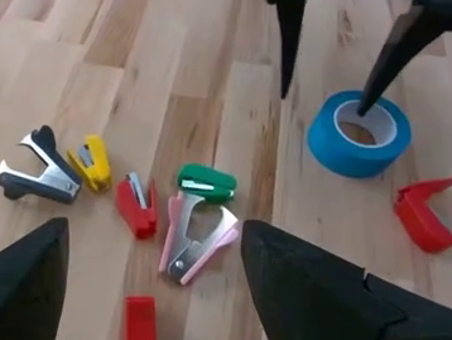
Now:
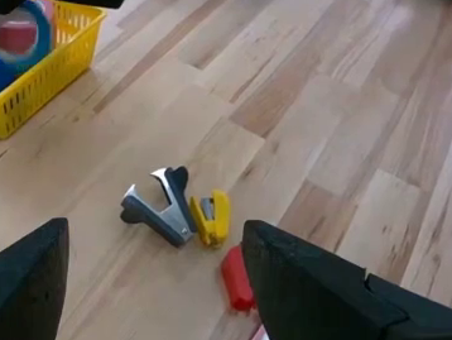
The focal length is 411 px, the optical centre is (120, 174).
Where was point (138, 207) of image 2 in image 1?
[16, 181]
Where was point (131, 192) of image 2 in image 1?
[4, 169]
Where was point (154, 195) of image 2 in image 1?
[29, 163]
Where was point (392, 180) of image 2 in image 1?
[247, 67]
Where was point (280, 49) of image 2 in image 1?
out of view
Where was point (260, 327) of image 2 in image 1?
[165, 246]
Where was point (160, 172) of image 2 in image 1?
[28, 138]
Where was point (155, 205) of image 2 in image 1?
[34, 172]
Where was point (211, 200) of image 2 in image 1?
[86, 146]
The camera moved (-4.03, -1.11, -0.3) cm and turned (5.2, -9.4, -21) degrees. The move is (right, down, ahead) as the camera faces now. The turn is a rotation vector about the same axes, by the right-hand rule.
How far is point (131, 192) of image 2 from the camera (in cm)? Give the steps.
In image 1: (4, 169)
Lens distortion: small
With the camera's turn undone = (4, 169) rotated by (-5.2, 9.4, 21) degrees = (75, 177)
Disparity in x = 75 - 131 = -56 px
Pixels from centre = 75 - 120 = -45 px
Depth = (focal length × move right - pixels from centre × move ahead) / disparity = (411 × (-4.03) - (-45) × (-0.3)) / (-56) = (-1656.33 - 13.5) / (-56) = -1669.83 / (-56) = 29.8 cm
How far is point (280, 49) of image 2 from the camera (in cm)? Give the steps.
In image 1: out of view, so can't triangulate
Estimated depth ≈ 43.4 cm
